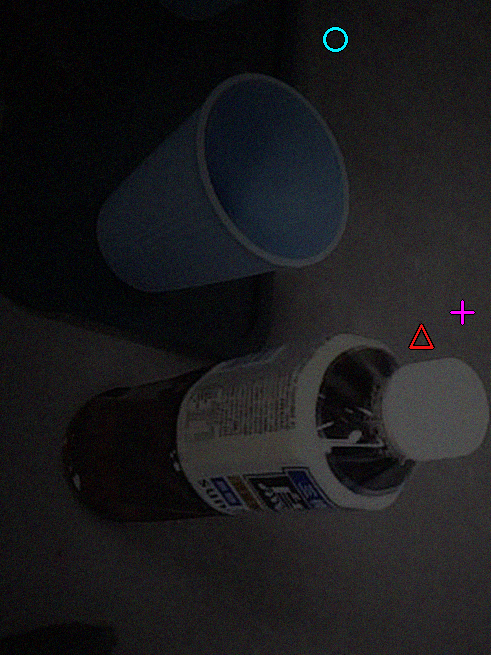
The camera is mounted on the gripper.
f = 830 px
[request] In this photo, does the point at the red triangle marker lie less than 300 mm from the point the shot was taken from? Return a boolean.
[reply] false
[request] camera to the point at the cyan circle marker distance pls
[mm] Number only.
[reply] 550
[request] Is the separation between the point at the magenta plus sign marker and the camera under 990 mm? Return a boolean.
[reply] true
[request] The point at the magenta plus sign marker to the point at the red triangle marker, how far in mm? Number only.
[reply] 50
